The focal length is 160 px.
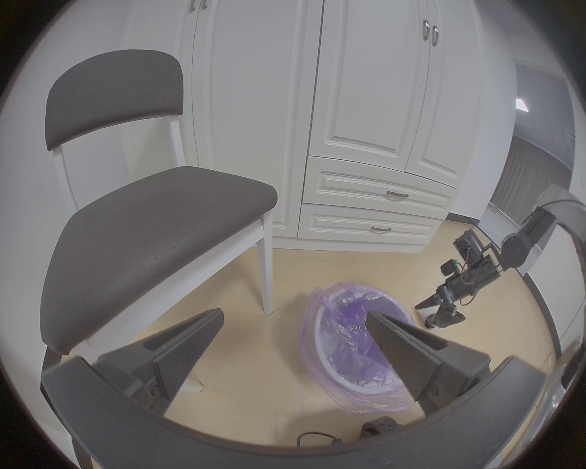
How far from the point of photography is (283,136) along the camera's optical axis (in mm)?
468

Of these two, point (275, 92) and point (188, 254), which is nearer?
point (188, 254)

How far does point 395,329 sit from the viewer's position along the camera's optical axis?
0.199 ft

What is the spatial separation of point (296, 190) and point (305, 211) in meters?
0.10

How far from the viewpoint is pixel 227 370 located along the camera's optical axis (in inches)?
13.66

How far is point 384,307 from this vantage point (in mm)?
329

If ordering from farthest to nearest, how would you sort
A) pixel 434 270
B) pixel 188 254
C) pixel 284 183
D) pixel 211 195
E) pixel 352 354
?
pixel 434 270 > pixel 284 183 > pixel 352 354 > pixel 211 195 > pixel 188 254

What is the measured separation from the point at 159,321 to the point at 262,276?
45.1cm

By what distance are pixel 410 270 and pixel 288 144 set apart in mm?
843

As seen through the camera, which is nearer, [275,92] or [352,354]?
[352,354]

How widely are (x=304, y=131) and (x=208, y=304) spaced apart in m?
0.69

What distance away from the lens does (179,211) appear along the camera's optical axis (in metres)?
0.18

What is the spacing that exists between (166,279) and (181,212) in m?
0.09

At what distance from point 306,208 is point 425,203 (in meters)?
0.58

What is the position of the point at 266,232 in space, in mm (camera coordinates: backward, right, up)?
(-303, -50, 5)

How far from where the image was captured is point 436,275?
2.257 feet

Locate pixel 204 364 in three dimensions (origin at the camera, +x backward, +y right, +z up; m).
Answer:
(-0.348, -0.259, -0.382)

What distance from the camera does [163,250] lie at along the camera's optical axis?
0.13 m

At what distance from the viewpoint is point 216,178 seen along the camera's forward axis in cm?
29.0

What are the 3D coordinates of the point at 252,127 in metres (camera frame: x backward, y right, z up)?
(-0.446, -0.130, 0.351)

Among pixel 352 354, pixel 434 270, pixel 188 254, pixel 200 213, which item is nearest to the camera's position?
pixel 188 254

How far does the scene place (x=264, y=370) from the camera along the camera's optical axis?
364mm

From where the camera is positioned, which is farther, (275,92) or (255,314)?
(255,314)
